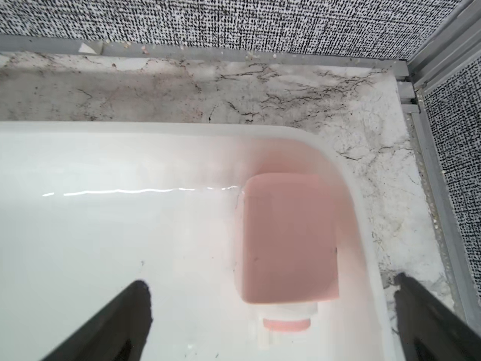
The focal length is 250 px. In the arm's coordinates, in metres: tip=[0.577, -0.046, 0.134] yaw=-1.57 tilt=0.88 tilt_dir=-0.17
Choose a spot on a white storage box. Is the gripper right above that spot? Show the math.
White storage box: pixel (35, 136)
Going straight down, the gripper lands at: (259, 290)
Offset right in the image ≈ -0.121 m
Offset up in the image ≈ 0.068 m
Image right, in the arm's axes = (cos(yaw), sin(yaw)) = (cos(-1.57), sin(-1.57)) = (0.001, -1.000)
Image up, in the arm's axes = (-sin(yaw), cos(yaw)) = (1.000, 0.001)
Move = offset right · image right + offset up · image up = -0.121 · (0.001, -1.000) + 0.068 · (1.000, 0.001) = (0.068, 0.121) m
Goal = tip + move = (0.577, -0.046) + (0.068, 0.121) = (0.645, 0.075) m
Distance to move = √(0.068² + 0.121²) = 0.139 m
Lined up (within 0.02 m)? 0.139 ≥ 0.02, so no
